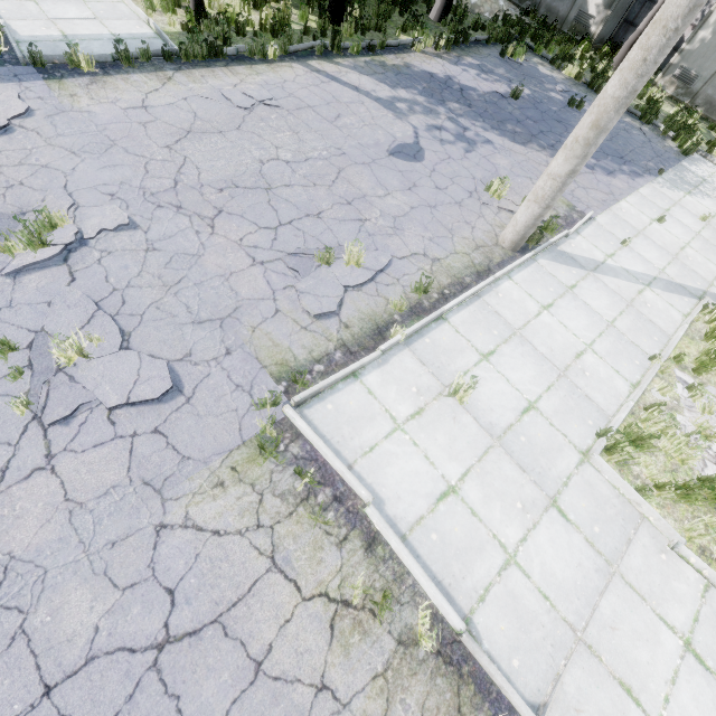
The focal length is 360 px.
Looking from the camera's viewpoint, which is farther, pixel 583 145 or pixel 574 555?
pixel 583 145

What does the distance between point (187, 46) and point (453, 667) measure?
12493mm

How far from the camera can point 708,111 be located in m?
15.9

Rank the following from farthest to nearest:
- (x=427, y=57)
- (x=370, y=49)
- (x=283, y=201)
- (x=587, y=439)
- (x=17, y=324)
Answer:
(x=427, y=57) → (x=370, y=49) → (x=283, y=201) → (x=587, y=439) → (x=17, y=324)

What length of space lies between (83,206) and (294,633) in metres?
6.58

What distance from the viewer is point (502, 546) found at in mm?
4309

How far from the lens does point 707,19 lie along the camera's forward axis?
14.8 metres

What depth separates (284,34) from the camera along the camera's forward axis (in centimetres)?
987

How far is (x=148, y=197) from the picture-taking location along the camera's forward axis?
5988mm

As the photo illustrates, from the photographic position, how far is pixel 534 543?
4.41 m

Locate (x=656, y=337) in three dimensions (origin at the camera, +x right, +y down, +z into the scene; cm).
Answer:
(589, -41, 707)

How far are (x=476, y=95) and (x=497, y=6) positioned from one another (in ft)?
34.0

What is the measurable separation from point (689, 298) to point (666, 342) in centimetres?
204

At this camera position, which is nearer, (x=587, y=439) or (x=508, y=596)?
(x=508, y=596)

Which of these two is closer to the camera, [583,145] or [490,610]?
[490,610]

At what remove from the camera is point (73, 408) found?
13.1 ft

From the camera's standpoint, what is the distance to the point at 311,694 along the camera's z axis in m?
3.25

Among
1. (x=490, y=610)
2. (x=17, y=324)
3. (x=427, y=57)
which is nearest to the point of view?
(x=490, y=610)

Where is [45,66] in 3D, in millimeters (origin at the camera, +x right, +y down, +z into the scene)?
(-6254, -5829, 7160)

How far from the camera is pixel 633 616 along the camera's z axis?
166 inches

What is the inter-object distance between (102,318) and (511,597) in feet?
19.7

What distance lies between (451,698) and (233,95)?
1105 cm

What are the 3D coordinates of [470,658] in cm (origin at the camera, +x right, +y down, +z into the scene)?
(115, 307, 365)
